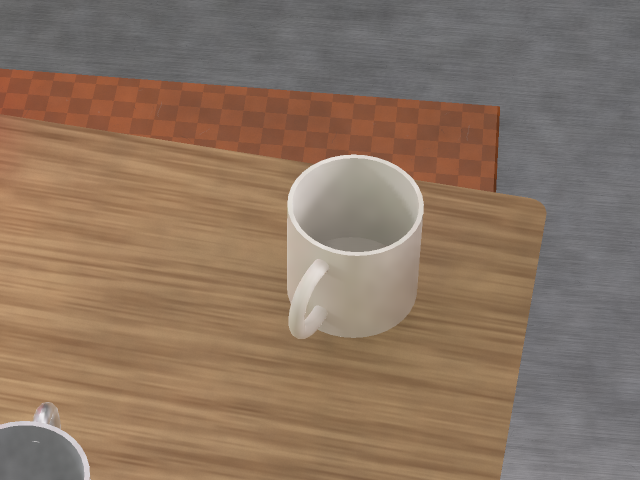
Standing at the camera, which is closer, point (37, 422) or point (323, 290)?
point (37, 422)

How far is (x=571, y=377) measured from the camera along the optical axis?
8.024 feet

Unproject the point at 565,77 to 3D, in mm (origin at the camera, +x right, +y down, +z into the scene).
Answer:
(327, -216, 2777)

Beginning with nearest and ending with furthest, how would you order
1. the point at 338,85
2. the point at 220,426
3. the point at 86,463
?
the point at 86,463
the point at 220,426
the point at 338,85

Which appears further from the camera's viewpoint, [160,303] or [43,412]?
[160,303]

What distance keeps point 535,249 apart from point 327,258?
17.4cm

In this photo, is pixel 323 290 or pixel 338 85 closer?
pixel 323 290

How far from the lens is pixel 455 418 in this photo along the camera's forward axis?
129.8 cm

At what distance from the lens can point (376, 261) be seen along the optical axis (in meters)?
1.285

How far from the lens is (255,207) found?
1411 millimetres

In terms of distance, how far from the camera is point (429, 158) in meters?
1.447

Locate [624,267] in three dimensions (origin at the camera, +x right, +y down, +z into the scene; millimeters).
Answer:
(374, 34, 2559)

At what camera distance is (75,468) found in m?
1.179

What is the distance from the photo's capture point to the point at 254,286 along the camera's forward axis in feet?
4.479

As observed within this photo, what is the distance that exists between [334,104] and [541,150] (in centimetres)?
123.8

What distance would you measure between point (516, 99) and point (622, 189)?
202mm

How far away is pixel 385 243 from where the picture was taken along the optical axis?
1.384 meters

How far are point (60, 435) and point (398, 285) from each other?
0.845ft

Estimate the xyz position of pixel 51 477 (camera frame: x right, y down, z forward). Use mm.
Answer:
(-155, 137, 1206)

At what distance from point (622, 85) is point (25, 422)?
172.2 cm

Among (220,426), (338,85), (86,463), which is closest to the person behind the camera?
(86,463)

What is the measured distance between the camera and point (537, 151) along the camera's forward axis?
2.686 m

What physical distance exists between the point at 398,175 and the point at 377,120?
15.0 centimetres
